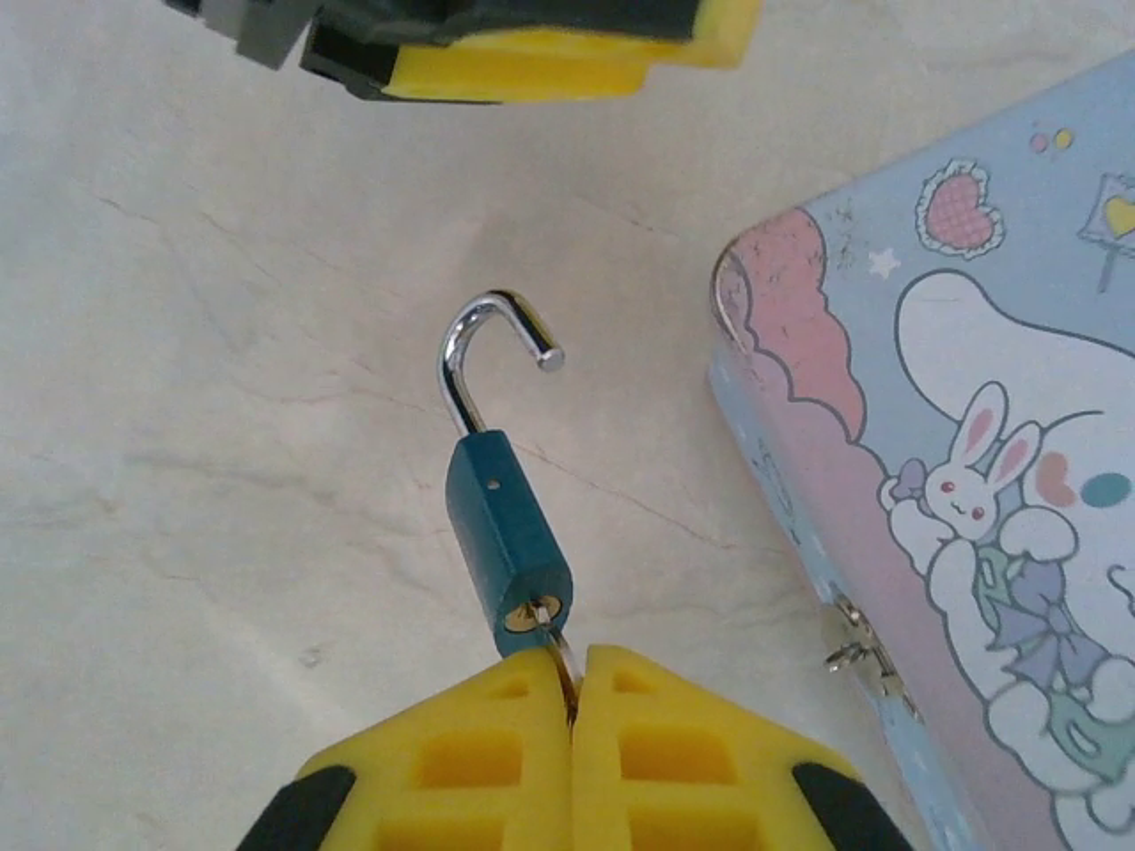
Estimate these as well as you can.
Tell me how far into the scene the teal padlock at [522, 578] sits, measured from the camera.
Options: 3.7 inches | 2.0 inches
3.7 inches
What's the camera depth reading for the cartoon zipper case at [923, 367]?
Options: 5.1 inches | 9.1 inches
5.1 inches
